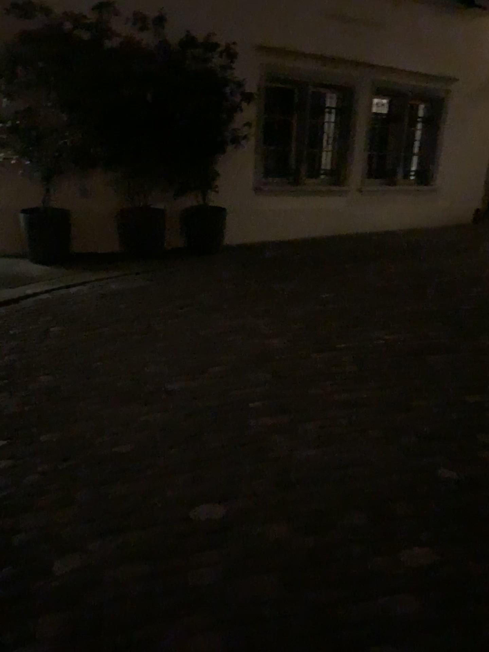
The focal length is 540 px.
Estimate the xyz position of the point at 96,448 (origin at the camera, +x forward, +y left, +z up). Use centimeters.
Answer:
(248, 67, -59)

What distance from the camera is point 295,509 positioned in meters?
2.08

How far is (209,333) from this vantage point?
394 cm

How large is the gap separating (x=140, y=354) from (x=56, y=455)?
3.96ft

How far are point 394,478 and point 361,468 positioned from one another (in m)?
0.14

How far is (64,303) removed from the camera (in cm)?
469

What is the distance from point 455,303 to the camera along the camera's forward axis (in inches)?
185

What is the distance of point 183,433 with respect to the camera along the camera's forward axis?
2619mm

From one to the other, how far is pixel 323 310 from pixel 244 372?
1.40 meters

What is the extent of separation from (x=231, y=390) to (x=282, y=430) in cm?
52

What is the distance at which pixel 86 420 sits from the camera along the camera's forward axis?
107 inches

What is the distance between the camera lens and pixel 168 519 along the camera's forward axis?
6.63 ft

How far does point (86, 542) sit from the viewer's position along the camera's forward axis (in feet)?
6.24

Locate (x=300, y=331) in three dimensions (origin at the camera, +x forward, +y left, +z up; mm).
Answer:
(3996, -421, -91)

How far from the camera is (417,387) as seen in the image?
3.09 m

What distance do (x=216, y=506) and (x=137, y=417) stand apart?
824 millimetres

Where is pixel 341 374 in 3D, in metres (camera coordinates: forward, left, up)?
(3.26, -0.59, -0.33)
